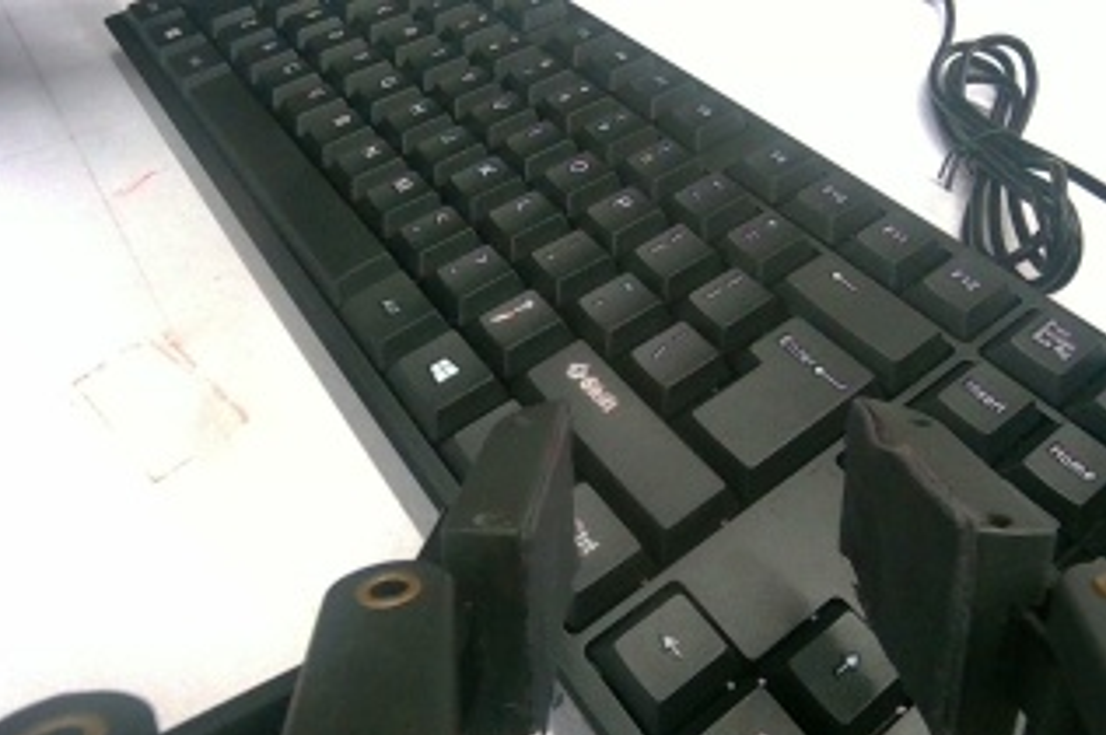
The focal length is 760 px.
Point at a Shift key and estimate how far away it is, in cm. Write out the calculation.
Position in the image: (642, 467)
Opposite edges: (588, 479), (656, 418)
Size in pixels = √((656 - 588)² + (479 - 418)²) = 91 px
True size ≈ 1.7 cm
Distance from the camera = focal length · true size / size in pixels = 760 · 1.7 / 91 = 14.2 cm
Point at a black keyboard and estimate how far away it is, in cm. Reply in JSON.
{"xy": [547, 232], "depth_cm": 17.9}
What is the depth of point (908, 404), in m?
0.15
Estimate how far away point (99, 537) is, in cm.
15.4
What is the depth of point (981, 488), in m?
0.07
